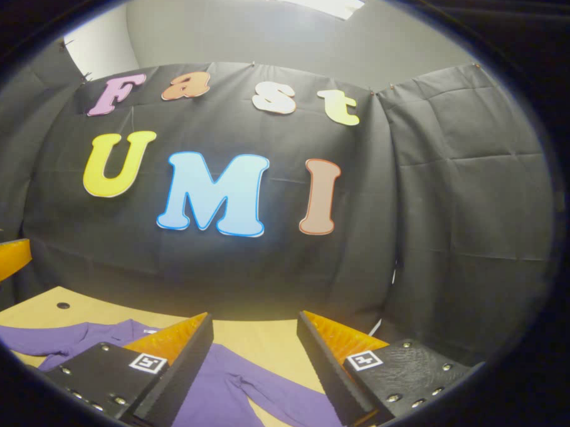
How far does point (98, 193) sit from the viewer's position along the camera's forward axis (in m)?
0.49

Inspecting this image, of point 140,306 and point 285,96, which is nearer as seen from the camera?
point 140,306

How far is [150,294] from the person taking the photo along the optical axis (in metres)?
0.52

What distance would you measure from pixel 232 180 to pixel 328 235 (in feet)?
1.33

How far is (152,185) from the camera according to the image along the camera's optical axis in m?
0.56

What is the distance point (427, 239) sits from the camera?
635 millimetres

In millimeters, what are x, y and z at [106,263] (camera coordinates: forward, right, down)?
(470, -609, 192)

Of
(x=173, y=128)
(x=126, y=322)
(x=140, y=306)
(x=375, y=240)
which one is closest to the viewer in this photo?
(x=126, y=322)

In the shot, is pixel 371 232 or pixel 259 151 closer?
pixel 259 151

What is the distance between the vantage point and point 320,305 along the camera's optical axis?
731mm

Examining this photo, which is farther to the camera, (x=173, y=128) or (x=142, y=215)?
(x=173, y=128)

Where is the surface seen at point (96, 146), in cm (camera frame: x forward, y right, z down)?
(49.1, -73.1, -32.6)

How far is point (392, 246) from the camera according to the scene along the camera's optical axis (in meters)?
0.76

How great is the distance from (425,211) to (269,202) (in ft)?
2.05

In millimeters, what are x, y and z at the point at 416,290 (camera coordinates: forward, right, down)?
(605, 525, 322)

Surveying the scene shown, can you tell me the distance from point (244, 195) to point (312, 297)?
508 millimetres

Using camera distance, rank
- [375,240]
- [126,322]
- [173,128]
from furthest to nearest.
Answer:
[375,240] → [173,128] → [126,322]

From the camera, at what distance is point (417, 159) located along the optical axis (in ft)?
2.42

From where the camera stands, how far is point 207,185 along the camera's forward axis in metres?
0.60

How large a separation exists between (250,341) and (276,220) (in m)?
0.45

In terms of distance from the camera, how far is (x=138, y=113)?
0.57m

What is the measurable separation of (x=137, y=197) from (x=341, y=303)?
892 millimetres

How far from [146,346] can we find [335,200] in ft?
2.48
